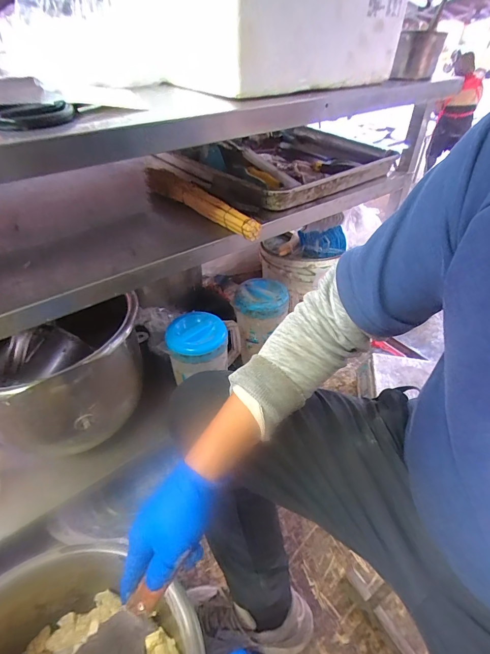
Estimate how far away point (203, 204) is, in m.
0.62
